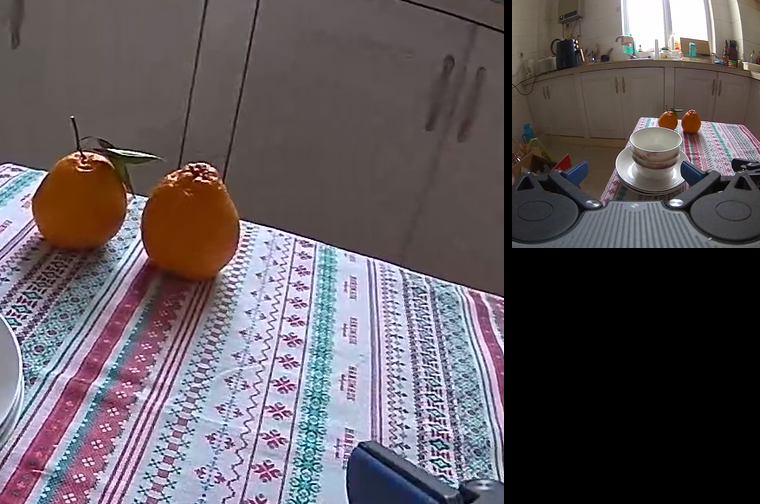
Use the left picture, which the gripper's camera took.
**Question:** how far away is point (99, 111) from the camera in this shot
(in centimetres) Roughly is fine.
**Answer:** 117

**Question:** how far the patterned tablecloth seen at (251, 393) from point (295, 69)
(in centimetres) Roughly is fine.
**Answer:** 81

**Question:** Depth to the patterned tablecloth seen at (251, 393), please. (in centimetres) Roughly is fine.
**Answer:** 43

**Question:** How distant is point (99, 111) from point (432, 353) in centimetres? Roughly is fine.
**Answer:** 85

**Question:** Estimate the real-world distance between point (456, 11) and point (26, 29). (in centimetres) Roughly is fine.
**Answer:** 77

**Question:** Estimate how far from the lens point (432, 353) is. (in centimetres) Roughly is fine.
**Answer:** 53

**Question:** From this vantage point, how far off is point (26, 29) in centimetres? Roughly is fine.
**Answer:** 110

